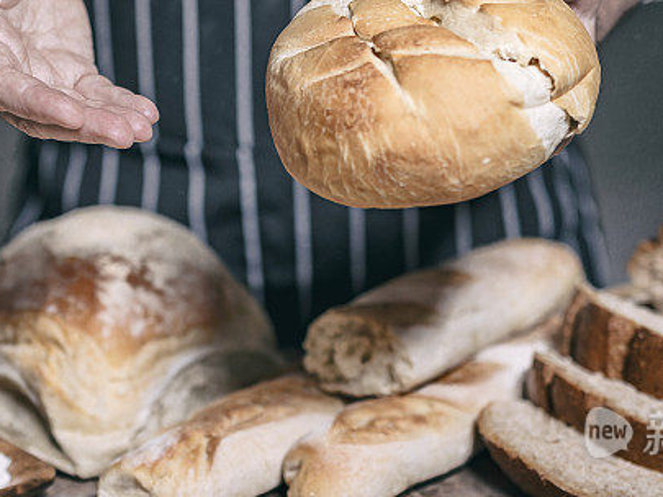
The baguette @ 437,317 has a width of 2.5 in.
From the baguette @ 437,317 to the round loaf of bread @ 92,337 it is 8.6 in.
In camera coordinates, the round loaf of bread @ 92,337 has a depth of 35.0 in.
